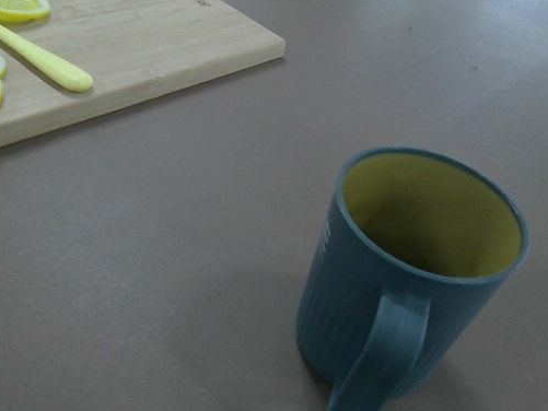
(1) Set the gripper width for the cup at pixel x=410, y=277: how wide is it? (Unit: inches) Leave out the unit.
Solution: 2.9
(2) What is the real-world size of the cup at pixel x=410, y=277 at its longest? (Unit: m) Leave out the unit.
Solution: 0.121
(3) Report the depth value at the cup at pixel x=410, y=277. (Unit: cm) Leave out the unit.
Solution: 18.0
